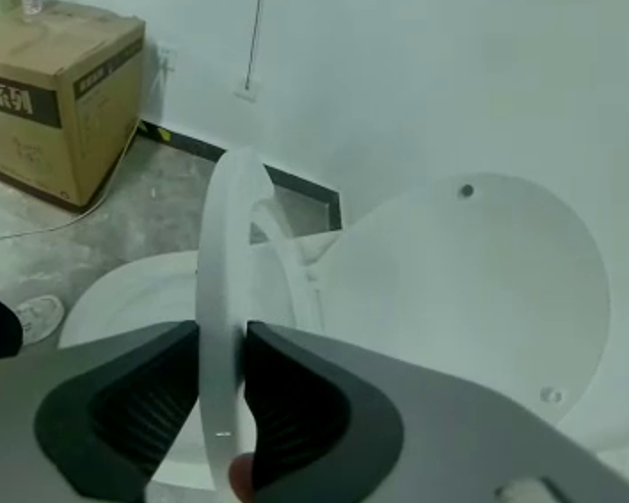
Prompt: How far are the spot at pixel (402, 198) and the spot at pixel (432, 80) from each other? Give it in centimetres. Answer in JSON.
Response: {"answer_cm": 73.7}

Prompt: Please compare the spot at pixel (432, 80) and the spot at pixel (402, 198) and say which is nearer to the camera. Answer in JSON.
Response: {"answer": "spot at pixel (402, 198)"}

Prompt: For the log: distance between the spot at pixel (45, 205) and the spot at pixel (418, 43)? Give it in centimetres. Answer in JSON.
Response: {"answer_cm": 136.8}

